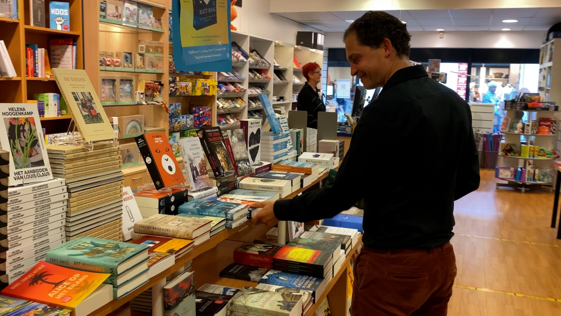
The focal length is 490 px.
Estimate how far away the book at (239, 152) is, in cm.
284.2
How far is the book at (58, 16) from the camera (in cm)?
444.5
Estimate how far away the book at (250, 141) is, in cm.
306.1
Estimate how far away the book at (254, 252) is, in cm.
259.2
